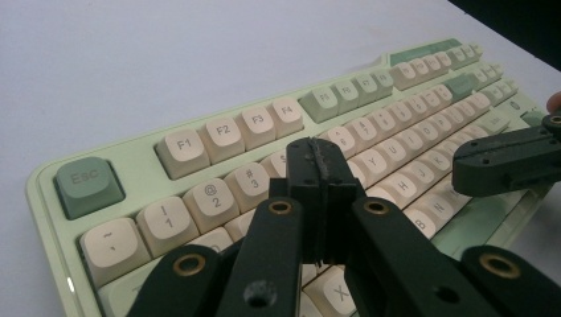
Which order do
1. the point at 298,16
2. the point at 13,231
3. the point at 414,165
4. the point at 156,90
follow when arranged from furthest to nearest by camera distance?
the point at 298,16, the point at 156,90, the point at 414,165, the point at 13,231

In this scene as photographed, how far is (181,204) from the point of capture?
0.354ft

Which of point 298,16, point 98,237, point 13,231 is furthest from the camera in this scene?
point 298,16

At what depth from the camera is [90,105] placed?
0.17m

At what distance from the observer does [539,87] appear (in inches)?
13.84

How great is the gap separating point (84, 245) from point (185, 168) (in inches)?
1.75

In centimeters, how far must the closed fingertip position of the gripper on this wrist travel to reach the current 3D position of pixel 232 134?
4.0

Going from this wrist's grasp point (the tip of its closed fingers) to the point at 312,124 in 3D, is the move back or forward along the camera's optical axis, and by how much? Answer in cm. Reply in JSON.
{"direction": "forward", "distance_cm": 5.2}

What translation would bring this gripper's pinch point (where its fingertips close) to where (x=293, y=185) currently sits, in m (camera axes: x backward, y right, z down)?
(0.034, -0.007, 0.005)

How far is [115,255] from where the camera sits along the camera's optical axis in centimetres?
9.3

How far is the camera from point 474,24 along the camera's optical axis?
433 mm

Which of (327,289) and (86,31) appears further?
(86,31)

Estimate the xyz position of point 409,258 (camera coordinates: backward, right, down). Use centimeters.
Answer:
(-5.5, 2.5, 1.9)

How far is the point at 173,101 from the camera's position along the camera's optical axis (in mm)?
188

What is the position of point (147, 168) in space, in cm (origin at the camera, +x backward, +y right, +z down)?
(-12.1, -5.6, 0.4)

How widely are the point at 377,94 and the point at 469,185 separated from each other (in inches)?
3.30

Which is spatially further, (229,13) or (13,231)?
(229,13)

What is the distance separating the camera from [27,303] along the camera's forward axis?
10.8 cm

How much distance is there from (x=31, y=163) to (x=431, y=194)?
0.20 meters

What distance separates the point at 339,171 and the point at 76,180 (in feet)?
0.30

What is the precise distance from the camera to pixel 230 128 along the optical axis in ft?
0.44

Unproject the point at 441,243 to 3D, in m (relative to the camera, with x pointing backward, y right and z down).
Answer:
(-0.135, 0.076, 0.040)

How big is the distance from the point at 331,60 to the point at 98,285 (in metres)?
0.24

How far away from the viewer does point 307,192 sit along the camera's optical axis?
3.04 inches

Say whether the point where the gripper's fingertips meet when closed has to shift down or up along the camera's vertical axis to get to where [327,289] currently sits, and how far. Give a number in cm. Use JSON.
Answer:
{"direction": "down", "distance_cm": 4.8}

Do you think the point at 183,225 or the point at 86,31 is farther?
the point at 86,31

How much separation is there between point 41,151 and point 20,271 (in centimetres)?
6.1
